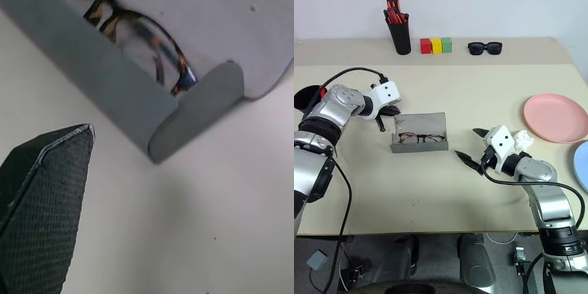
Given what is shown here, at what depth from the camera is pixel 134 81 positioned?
6.89 inches

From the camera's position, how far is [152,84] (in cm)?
16.8

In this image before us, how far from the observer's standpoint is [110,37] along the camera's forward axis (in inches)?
8.17

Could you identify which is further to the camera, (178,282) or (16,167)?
(178,282)

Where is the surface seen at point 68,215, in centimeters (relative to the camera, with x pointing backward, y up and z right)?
(-8.8, -1.4, -1.6)

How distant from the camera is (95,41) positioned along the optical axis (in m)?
0.193

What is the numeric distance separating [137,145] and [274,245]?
0.073 metres

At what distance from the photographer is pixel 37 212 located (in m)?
0.072

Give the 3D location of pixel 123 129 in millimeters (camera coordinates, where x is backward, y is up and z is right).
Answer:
(-191, 8, -11)

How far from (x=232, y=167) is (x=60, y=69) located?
110mm

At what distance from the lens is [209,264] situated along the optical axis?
5.95 inches

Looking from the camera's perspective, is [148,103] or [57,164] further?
[148,103]

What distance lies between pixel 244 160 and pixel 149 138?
0.046 metres

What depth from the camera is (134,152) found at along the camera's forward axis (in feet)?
0.610

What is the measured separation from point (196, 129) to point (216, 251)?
59 millimetres

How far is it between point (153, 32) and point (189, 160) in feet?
0.257

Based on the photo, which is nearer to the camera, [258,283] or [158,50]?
[258,283]

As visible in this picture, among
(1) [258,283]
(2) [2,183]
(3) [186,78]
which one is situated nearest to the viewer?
(2) [2,183]

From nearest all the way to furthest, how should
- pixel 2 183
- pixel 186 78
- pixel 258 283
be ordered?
pixel 2 183
pixel 258 283
pixel 186 78

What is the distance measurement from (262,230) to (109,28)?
0.430ft

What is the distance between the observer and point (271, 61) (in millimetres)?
212

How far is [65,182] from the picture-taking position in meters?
0.086

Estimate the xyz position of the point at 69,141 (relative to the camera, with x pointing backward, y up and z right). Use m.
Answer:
(-0.089, 0.002, -0.017)
